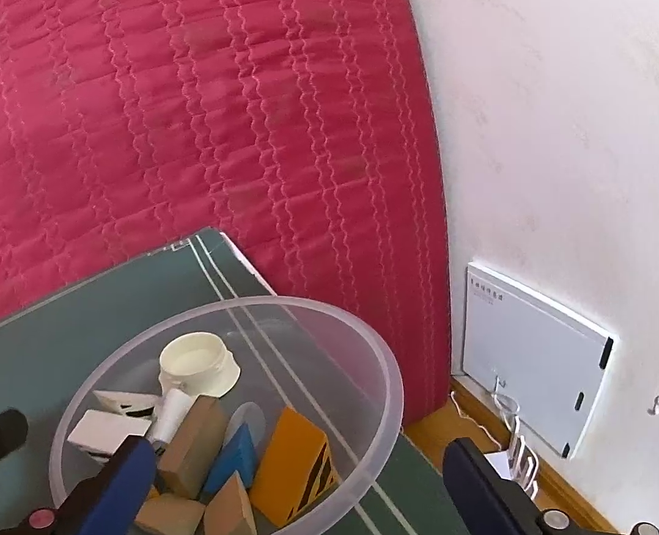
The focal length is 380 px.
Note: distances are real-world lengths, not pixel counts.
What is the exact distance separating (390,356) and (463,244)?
703 mm

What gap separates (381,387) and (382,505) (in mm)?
67

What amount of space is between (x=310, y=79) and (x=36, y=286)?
0.602 metres

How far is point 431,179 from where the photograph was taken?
803mm

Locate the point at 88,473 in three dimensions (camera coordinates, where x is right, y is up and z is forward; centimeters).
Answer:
(-14.9, -12.2, 17.2)

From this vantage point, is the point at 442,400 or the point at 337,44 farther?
the point at 442,400

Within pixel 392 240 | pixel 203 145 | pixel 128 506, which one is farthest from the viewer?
pixel 392 240

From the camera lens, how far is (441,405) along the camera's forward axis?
1066mm

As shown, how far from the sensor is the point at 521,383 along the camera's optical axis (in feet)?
2.512

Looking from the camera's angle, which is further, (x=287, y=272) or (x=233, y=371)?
(x=287, y=272)

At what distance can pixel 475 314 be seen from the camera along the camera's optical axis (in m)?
0.876

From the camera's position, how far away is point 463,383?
1001 mm

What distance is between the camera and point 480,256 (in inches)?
31.99

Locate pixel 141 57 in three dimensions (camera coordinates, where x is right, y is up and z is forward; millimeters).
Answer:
(-291, 362, 497)

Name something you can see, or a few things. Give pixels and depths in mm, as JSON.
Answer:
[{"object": "white panel", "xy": [535, 353], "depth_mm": 709}, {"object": "bowl", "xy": [394, 390], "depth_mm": 192}, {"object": "wooden floor strip", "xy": [437, 427], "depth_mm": 1015}]

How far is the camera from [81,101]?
472 mm

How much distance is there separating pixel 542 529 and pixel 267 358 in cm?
24.5

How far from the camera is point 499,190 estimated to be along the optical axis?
0.700 m
